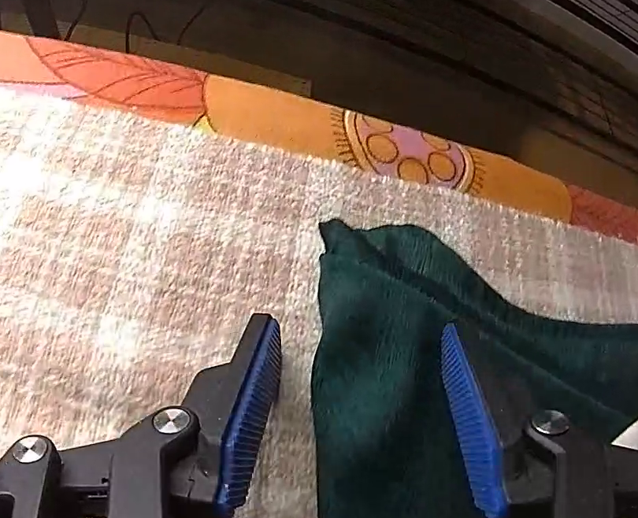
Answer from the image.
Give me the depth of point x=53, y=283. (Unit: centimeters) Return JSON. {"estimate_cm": 11.3}
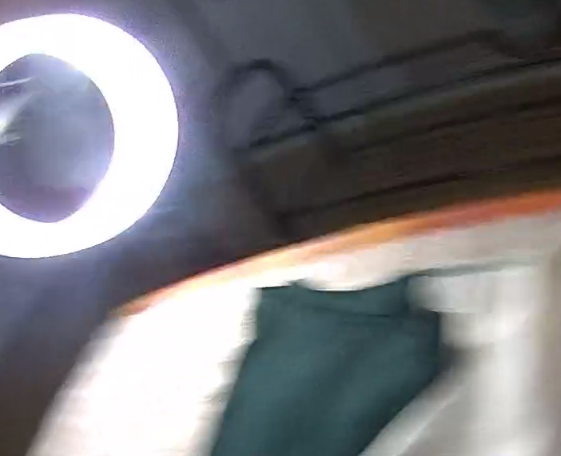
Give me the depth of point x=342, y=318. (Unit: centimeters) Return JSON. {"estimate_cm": 30.7}
